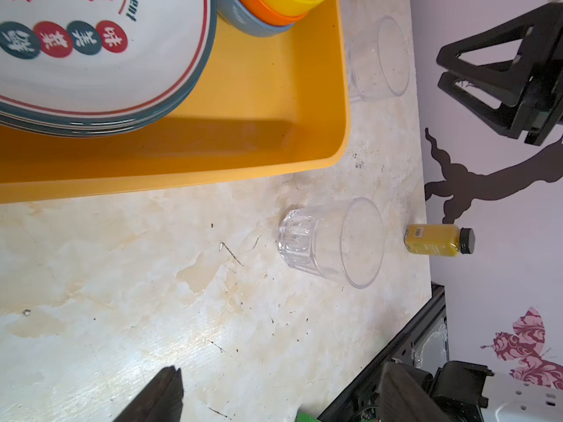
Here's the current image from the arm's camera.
- TCP to the orange bowl near (x=269, y=11) along tool axis (metres): 0.23
- the blue bowl near (x=234, y=12) ahead of fingertips along the gripper's axis (metres): 0.23
- TCP aim correction toward the orange bowl near (x=269, y=11) (metres; positive means right and down): (0.00, -0.12)
- the yellow bowl near (x=295, y=0) distance along gripper axis (metres): 0.22
- Aim at the yellow bowl near (x=295, y=0) image vertical direction: up
- finger alignment to the blue bowl near (x=234, y=12) (metres; use signs: + is right and down): (-0.03, -0.12)
